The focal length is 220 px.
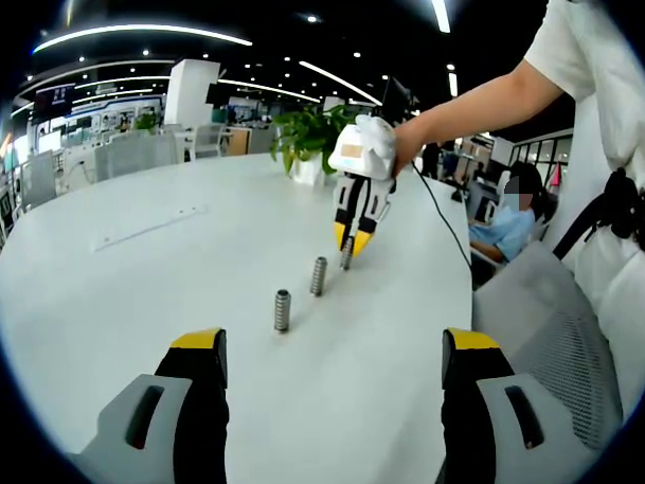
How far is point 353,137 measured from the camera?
0.24 meters

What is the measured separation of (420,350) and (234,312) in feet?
0.76

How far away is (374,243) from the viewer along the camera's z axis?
0.47m

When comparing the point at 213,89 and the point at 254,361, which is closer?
the point at 254,361

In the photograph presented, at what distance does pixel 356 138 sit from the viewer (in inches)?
9.32

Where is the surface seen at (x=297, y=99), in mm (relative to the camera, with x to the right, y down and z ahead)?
(-779, -4163, 5580)

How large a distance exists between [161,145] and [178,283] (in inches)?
36.53

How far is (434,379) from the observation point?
196 mm

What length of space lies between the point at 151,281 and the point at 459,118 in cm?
50.2

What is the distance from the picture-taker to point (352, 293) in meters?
0.32

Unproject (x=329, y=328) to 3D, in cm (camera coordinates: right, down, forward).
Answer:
(0.8, 10.3, 25.3)

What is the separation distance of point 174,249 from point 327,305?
0.27 meters

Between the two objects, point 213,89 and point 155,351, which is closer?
point 155,351

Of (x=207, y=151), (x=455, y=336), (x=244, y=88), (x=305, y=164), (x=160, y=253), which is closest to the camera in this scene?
(x=455, y=336)

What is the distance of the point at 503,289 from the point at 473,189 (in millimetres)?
2790

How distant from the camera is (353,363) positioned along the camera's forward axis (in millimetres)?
213

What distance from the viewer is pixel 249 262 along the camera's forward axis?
0.34m

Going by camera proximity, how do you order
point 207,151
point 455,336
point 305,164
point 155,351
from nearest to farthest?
point 455,336
point 155,351
point 305,164
point 207,151

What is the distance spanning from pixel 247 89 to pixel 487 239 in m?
6.75

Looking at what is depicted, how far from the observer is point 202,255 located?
32.8 centimetres

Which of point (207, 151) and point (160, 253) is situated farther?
point (207, 151)

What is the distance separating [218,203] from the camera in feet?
1.70

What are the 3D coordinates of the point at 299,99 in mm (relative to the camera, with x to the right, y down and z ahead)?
(-717, -4163, 5585)
